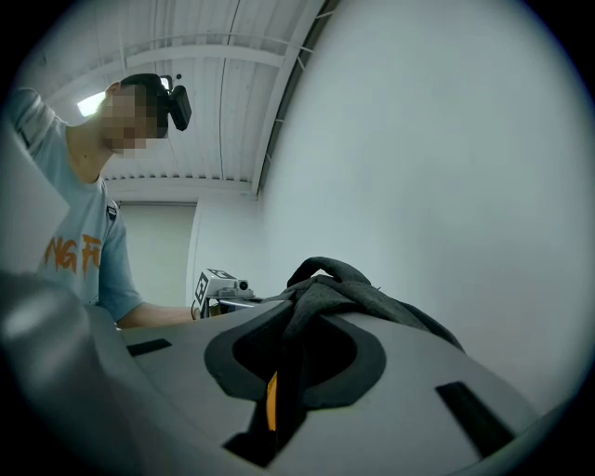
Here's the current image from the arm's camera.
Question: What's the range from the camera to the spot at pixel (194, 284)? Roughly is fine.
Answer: roughly 165cm

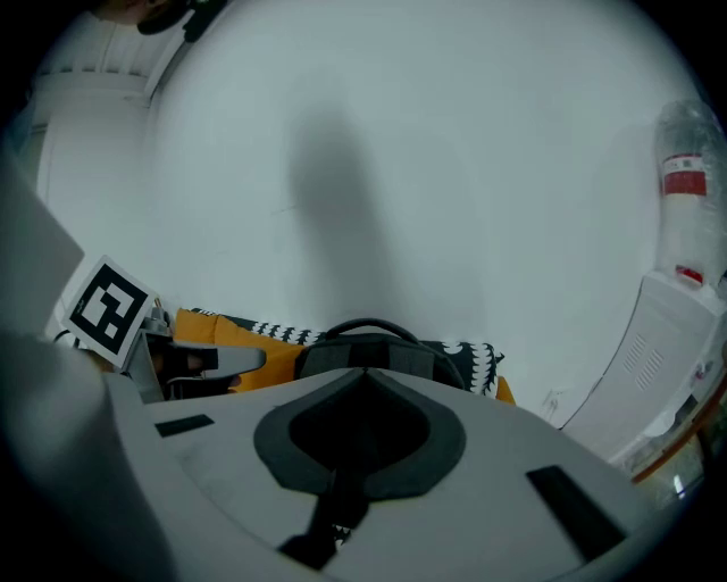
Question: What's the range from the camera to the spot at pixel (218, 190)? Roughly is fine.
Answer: roughly 48cm

